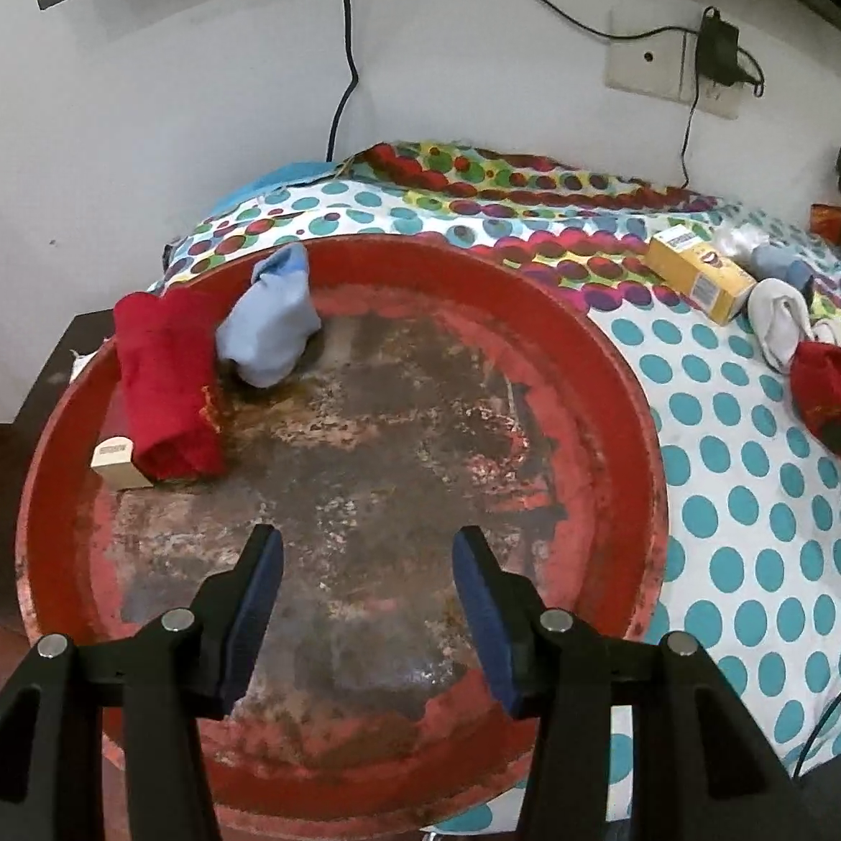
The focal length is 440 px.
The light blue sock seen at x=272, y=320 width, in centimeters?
4.4 centimeters
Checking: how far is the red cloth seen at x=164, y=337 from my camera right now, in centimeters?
20.0 centimeters
